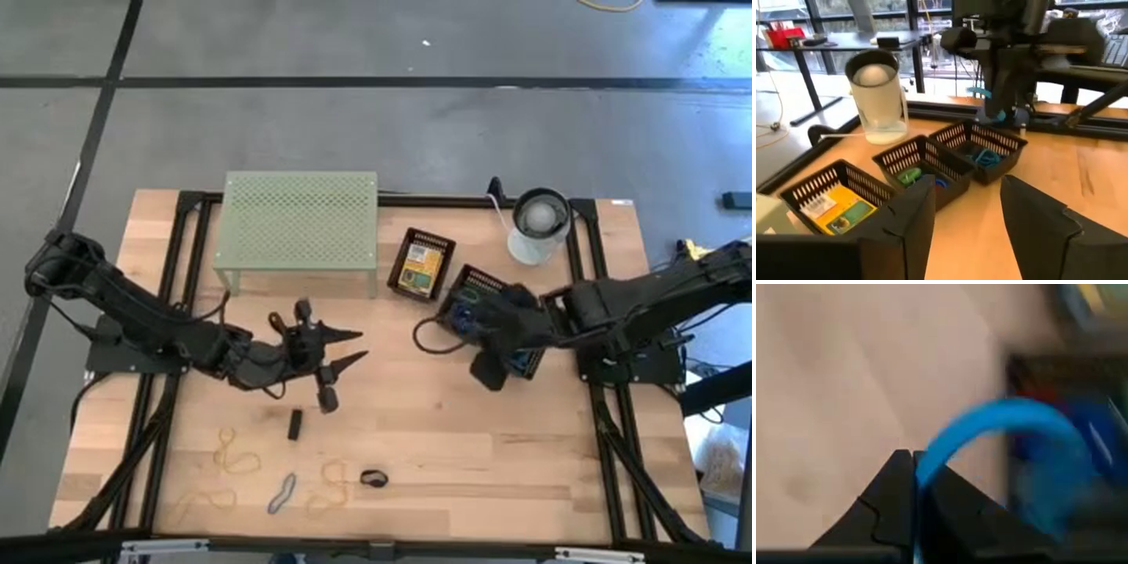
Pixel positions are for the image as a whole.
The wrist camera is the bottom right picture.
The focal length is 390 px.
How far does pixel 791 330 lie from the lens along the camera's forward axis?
0.29m

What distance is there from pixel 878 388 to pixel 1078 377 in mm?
137

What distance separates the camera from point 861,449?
0.911ft

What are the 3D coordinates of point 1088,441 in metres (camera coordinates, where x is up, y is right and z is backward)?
(-0.010, 0.090, -0.264)

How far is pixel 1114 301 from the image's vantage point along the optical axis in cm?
27.7

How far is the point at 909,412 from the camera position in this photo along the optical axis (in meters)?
0.28

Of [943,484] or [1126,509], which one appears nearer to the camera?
[943,484]

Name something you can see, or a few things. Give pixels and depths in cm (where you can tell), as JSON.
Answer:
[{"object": "black baskets", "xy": [1120, 493], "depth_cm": 27.8}, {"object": "blue rubber band", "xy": [1001, 445]}]

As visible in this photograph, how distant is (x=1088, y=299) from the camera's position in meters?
0.28

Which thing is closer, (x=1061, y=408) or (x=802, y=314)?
(x=1061, y=408)

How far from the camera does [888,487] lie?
0.261ft

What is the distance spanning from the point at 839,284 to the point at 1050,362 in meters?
0.17

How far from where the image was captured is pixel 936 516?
0.08m

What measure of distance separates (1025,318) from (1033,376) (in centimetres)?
4.8

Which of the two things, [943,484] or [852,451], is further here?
[852,451]

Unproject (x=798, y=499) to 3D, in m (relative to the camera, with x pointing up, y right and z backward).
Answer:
(-0.054, -0.103, -0.270)

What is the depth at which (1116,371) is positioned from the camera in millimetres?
274

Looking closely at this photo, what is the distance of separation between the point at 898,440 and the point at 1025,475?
0.09 meters
